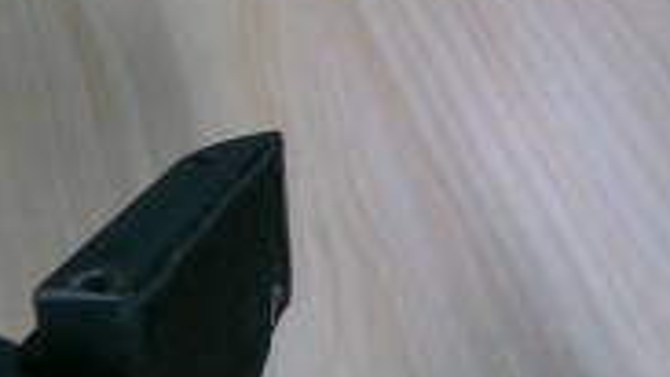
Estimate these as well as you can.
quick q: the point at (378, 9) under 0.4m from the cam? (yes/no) yes
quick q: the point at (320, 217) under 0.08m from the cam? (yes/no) no
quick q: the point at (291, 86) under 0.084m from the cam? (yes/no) no
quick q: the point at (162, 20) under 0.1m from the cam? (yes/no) no
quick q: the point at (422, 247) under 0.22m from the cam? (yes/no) yes
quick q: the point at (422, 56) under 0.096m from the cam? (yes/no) no
